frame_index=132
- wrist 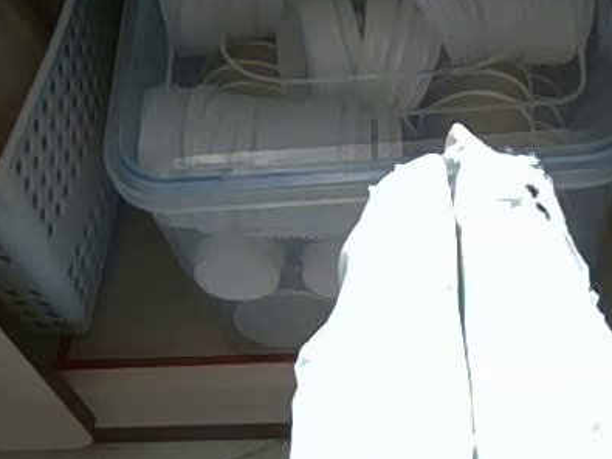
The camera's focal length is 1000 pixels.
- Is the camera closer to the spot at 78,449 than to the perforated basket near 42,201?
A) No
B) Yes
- A
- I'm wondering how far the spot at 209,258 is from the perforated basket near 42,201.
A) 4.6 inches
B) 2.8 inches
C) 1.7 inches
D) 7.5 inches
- A
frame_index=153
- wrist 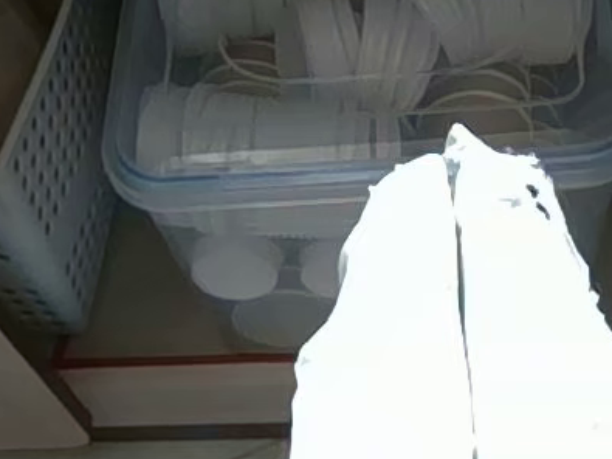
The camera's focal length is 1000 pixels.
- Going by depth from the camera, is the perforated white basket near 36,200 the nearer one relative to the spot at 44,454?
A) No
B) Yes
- B
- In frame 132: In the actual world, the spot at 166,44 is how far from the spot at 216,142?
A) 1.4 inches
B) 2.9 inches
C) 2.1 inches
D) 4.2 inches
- D
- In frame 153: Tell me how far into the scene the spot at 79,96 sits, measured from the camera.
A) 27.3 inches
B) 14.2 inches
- A
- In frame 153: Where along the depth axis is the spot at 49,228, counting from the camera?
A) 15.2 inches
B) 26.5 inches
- B
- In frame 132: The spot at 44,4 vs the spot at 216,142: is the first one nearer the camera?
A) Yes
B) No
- B
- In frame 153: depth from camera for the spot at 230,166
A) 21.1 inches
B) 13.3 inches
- A
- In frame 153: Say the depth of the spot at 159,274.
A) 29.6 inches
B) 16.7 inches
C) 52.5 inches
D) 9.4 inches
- A
